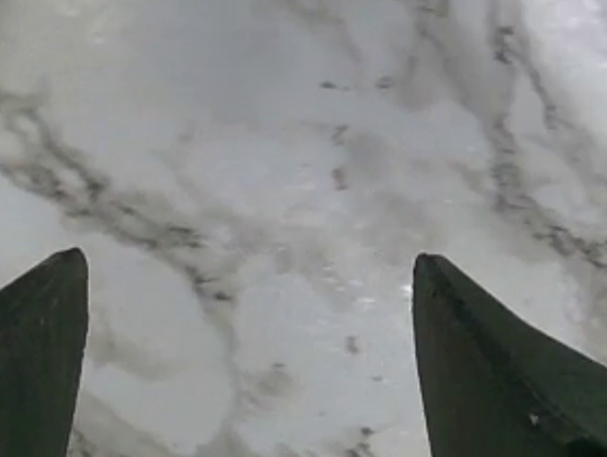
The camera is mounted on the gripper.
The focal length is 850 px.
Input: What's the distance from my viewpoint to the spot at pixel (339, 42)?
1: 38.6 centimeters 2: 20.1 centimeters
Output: 2: 20.1 centimeters
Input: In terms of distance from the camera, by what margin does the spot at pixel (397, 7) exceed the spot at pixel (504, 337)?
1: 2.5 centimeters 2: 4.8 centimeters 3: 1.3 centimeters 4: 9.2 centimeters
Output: 4: 9.2 centimeters
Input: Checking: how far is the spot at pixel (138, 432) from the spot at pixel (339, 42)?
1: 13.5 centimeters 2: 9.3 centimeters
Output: 1: 13.5 centimeters
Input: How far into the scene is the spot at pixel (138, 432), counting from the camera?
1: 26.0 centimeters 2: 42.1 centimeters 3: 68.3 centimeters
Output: 1: 26.0 centimeters
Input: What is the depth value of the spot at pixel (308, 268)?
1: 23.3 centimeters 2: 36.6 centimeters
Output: 1: 23.3 centimeters
